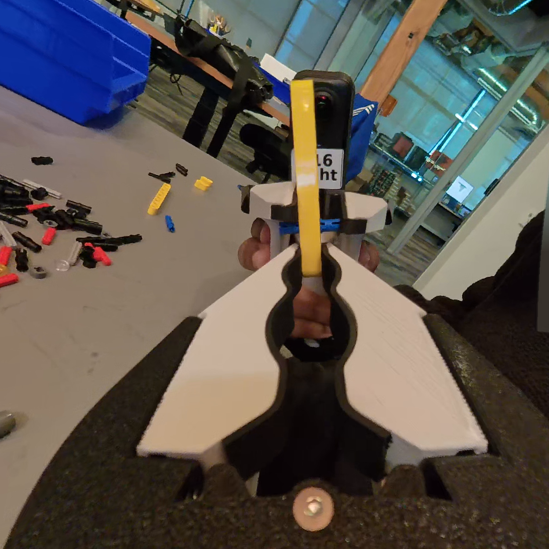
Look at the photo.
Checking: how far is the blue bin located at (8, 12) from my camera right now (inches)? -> Roughly 14.4 inches.
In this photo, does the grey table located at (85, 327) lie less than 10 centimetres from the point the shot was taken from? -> no
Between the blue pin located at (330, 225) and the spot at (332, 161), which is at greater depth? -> The spot at (332, 161) is further.
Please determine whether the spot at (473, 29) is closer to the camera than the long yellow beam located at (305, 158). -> no
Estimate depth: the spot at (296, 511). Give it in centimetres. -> 5.1 centimetres.
